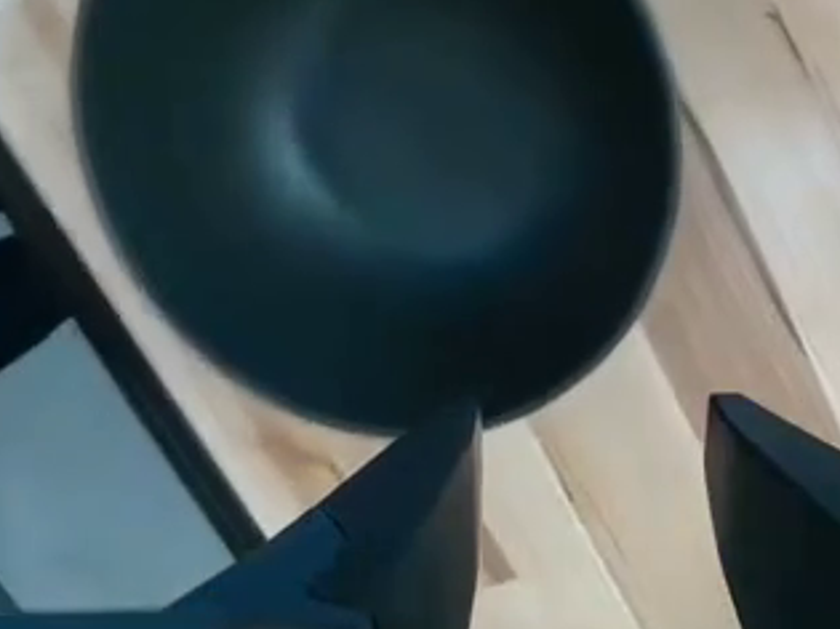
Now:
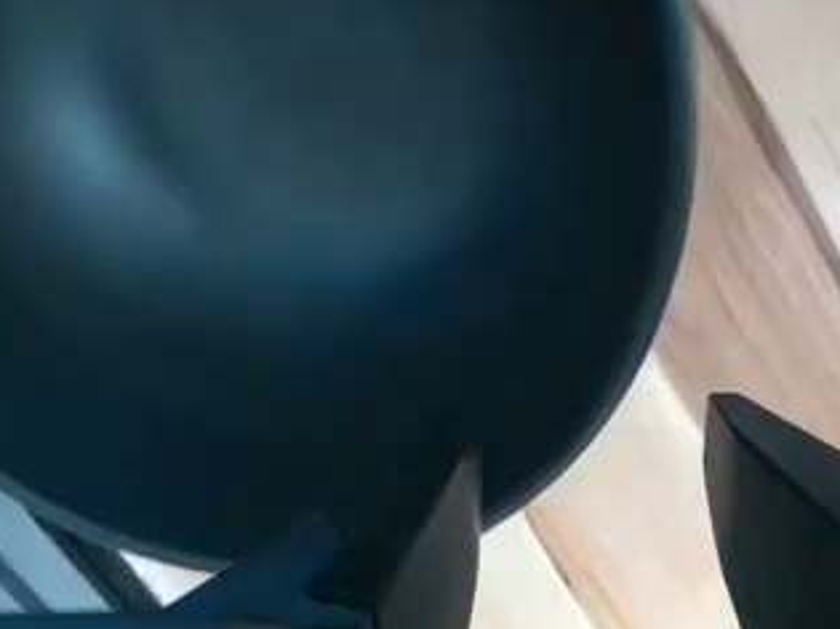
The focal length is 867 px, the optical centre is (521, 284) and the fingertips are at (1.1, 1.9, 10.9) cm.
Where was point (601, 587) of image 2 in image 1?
[591, 496]
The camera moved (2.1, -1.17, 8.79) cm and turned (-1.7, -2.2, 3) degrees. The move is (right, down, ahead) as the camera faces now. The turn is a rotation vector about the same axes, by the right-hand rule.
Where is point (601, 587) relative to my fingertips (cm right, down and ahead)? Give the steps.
Same point in image 1: (591, 496)
Lens distortion: small
Without the rotation = (591, 496) rotated by (1.7, 2.2, -3) degrees = (634, 465)
Parallax in y = 465 - 587 = -122 px
Pixels from centre = 465 - 284 = 181 px
Depth = (focal length × move down - pixels from centre × move ahead) / parallax = (867 × (-1.17) - 181 × 8.79) / (-122) = (-1014.39 - 1590.99) / (-122) = -2605.38 / (-122) = 21.4 cm
Right of the camera = (x - centre x) × depth / focal length = (601 - 521) × 21.4 / 867 = 2.0 cm
Down from the camera = (y - centre y) × depth / focal length = (587 - 284) × 21.4 / 867 = 7.5 cm
Offset = (right, down, depth) - fingertips = (2.0, 7.5, 21.4) - (1.1, 1.9, 10.9) = (0.9, 5.6, 10.5) cm
Would the fingertips close on that exact spot? no
